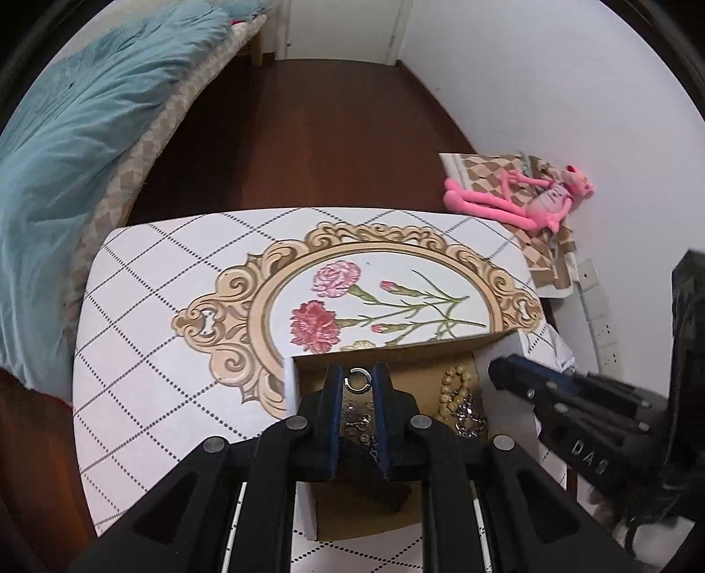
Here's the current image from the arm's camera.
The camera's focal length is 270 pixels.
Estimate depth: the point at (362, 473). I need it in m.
0.16
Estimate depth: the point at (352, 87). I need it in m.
1.27
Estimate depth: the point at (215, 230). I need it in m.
0.26
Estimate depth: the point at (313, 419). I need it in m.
0.08
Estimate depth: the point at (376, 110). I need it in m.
1.17
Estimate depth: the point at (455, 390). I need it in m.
0.23
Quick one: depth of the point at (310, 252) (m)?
0.26
